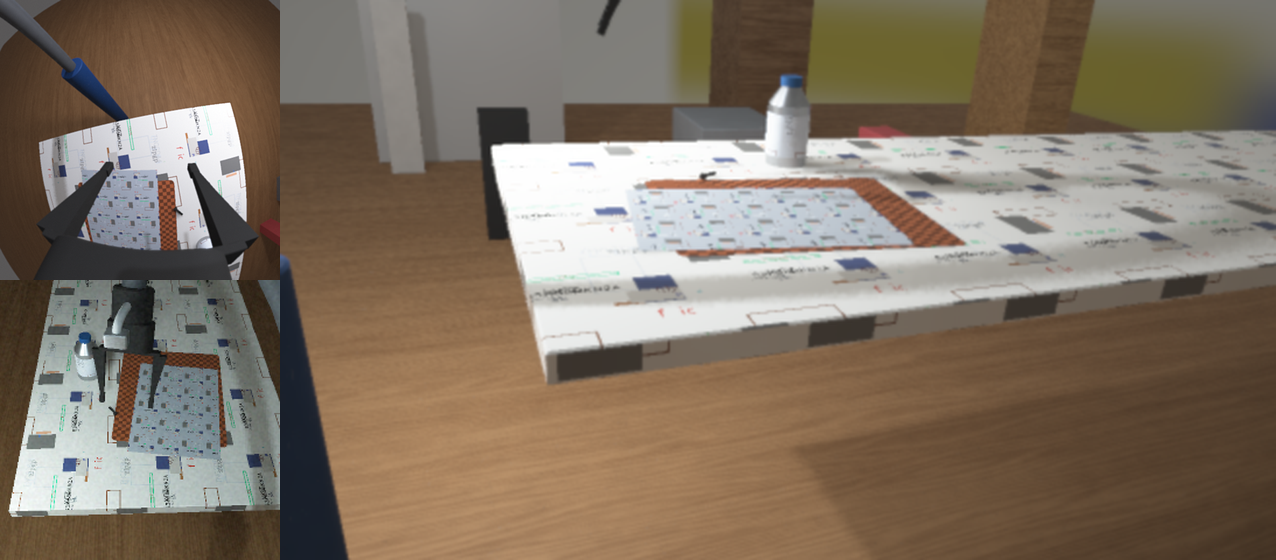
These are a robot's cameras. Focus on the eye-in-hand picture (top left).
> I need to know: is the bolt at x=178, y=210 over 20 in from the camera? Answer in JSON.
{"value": false}
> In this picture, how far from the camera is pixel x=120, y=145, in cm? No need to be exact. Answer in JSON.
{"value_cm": 34}
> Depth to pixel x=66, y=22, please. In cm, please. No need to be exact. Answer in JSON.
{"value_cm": 148}
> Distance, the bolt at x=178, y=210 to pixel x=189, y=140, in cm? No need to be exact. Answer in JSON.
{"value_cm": 18}
